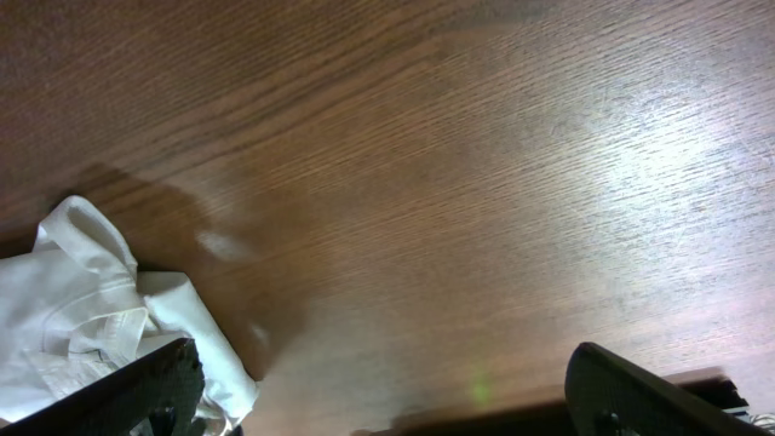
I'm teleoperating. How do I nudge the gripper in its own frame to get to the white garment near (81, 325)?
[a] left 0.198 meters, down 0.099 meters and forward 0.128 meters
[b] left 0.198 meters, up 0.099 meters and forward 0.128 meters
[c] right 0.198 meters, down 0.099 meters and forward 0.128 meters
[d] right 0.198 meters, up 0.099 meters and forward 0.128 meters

a

